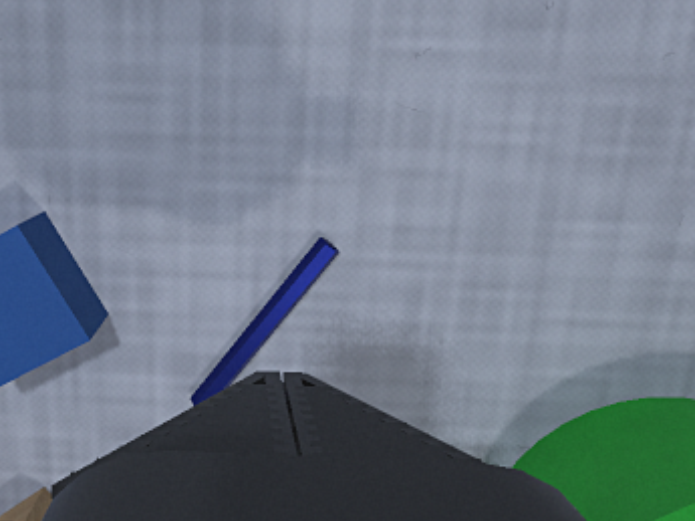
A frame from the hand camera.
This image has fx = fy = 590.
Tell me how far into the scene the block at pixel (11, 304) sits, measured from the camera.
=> 15.9 cm
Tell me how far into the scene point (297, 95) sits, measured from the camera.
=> 17.9 cm
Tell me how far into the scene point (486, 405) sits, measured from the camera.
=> 21.5 cm
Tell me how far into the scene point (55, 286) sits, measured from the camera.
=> 16.0 cm
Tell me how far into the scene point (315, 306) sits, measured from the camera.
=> 19.7 cm
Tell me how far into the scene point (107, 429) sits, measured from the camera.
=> 19.8 cm
